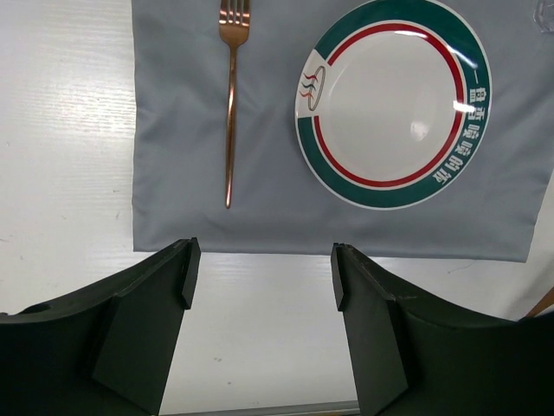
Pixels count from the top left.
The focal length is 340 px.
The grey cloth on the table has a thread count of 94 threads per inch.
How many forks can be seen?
There is one fork.

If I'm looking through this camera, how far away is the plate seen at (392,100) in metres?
Maybe 0.34 m.

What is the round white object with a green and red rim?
A plate

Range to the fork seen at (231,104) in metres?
It's about 0.32 m away.

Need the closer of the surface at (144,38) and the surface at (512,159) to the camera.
That would be the surface at (144,38).

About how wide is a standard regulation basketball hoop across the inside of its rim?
A regulation basketball hoop is about 46 centimetres, or 18 inches, across.

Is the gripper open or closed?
It is open.

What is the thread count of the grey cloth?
The grey cloth has a thread count of 94 threads per inch.

